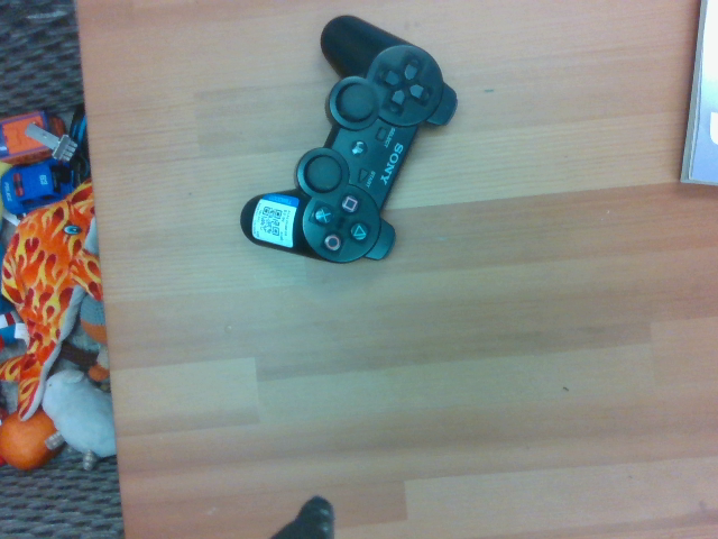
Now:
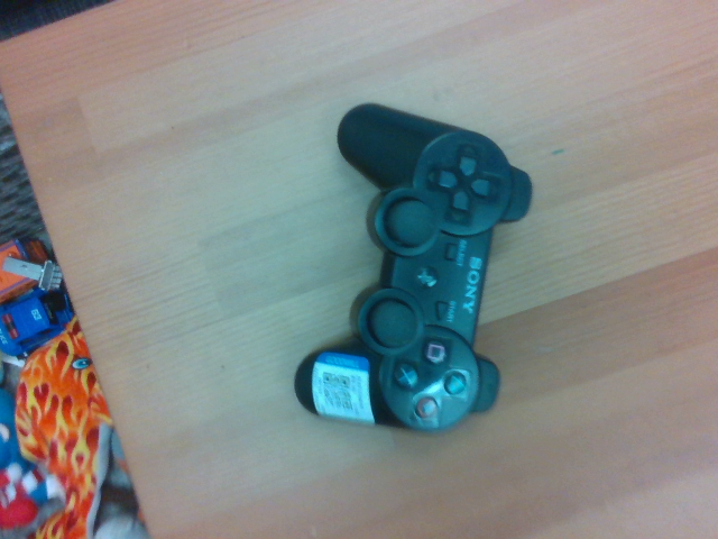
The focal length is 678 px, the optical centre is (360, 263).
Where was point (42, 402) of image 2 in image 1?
[29, 254]
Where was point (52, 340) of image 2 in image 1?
[51, 205]
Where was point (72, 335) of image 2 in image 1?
[70, 204]
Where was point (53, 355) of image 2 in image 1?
[49, 216]
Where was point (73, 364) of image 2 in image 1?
[65, 228]
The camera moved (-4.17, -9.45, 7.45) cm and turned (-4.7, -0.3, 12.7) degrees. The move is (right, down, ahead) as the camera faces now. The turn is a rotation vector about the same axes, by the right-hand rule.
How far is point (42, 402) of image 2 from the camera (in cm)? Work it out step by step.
Same point in image 1: (29, 254)
Lens distortion: small
Without the rotation = (29, 254) rotated by (4.7, 0.3, -12.7) degrees = (33, 271)
Shift in y = 271 - 402 = -131 px
Pixels from centre = 271 - 263 = 8 px
Depth = (focal length * move down - pixels from centre * move ahead) / shift = (678 * (-9.45) - 8 * 7.45) / (-131) = (-6407.1 - 59.6) / (-131) = -6466.7 / (-131) = 49.4 cm
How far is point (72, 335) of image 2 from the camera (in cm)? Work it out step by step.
Same point in image 1: (70, 204)
Lens distortion: small
Without the rotation = (70, 204) rotated by (4.7, 0.3, -12.7) degrees = (60, 214)
Shift in y = 214 - 335 = -121 px
Pixels from centre = 214 - 263 = -49 px
Depth = (focal length * move down - pixels from centre * move ahead) / shift = (678 * (-9.45) - (-49) * 7.45) / (-121) = (-6407.1 - (-365.05)) / (-121) = -6042.05 / (-121) = 49.9 cm
